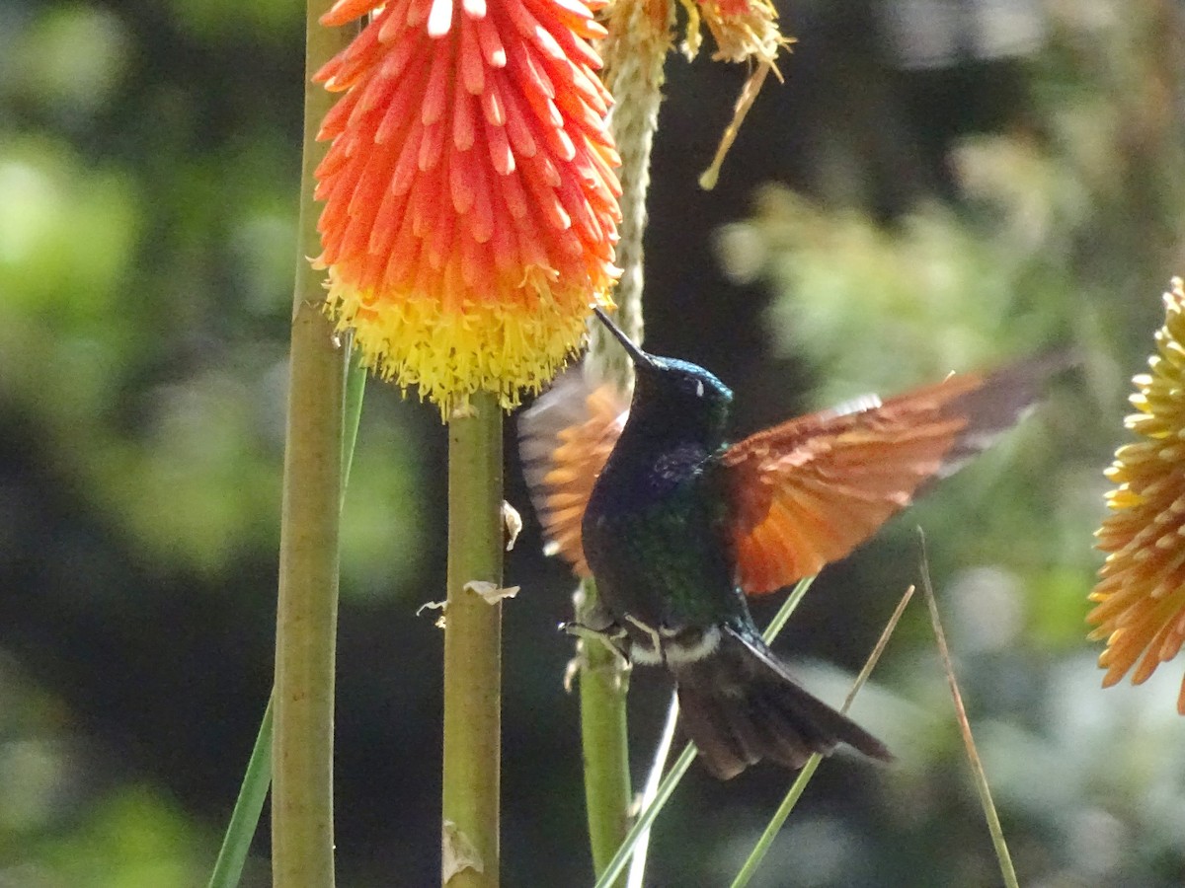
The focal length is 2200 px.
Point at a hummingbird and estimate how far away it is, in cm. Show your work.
Location: (737, 522)
Endpoints: (599, 588), (1065, 361)
Size in the image = √((1065 − 599)² + (588 − 361)²) = 518 px
Actual size ≈ 10.3 cm
Distance from the camera = focal length × actual size ÷ size in the image = 2200 × 10.3 ÷ 518 = 43.7 cm
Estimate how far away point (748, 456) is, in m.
0.423
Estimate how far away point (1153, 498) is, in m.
0.375
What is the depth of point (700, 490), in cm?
44.4
